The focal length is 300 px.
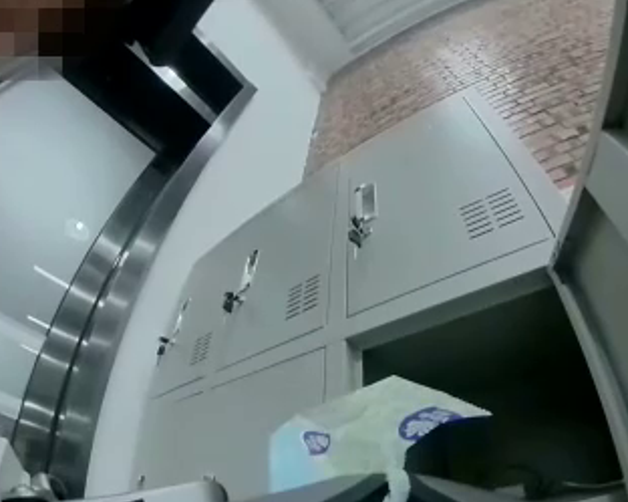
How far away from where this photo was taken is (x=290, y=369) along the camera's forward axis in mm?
381

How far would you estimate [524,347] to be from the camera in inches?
11.90

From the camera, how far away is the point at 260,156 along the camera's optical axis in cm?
168.2

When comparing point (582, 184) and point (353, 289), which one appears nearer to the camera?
point (582, 184)

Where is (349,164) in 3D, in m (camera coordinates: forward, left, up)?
(0.638, -0.068, 0.180)

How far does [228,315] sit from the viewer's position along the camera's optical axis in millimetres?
595

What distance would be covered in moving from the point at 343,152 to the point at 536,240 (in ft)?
5.342

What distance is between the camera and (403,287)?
0.336 m

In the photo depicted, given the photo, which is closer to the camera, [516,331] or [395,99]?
[516,331]

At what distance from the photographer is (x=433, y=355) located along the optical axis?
1.112 feet

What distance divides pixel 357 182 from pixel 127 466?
2.591 ft

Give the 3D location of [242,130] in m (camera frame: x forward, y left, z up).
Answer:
(1.667, 0.387, 0.641)

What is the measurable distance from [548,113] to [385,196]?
3.073ft

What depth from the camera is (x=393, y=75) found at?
214.0 centimetres

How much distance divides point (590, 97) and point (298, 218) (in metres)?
1.141

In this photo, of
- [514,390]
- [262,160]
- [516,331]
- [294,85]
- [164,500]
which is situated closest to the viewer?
[164,500]

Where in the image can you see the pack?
[349, 426]

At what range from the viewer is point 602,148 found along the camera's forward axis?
0.136 meters
